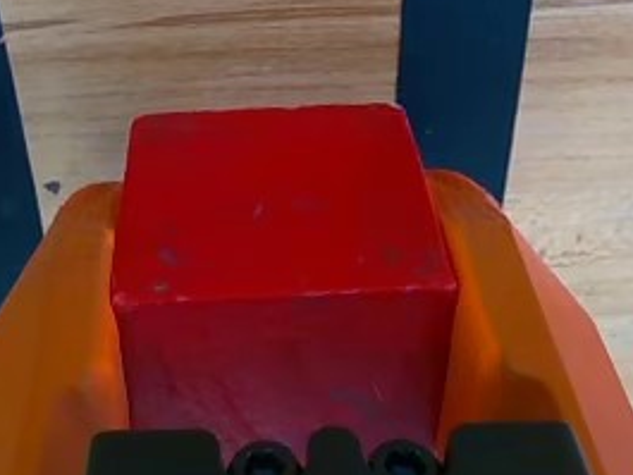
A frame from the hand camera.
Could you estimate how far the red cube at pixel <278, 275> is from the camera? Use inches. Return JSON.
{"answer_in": 4.5}
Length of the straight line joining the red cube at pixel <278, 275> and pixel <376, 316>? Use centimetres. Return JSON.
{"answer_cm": 1.3}
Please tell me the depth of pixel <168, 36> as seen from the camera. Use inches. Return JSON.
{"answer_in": 5.7}
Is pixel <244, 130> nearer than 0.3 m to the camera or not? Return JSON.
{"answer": true}
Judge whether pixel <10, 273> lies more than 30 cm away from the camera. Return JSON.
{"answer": false}
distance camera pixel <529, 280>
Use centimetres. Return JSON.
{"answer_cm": 11.5}
